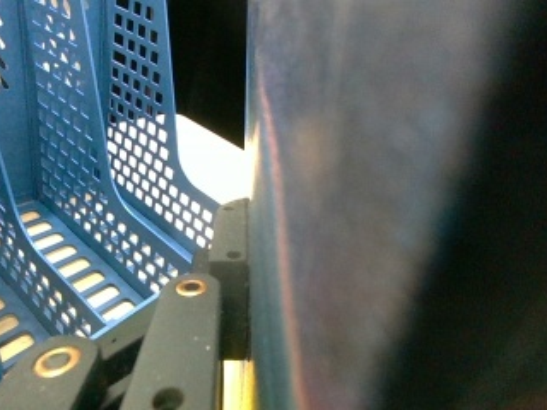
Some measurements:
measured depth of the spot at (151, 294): 34 centimeters
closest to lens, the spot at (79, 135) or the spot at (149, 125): the spot at (79, 135)
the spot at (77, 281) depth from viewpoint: 34 centimeters
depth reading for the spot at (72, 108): 32 centimeters
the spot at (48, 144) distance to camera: 36 centimeters
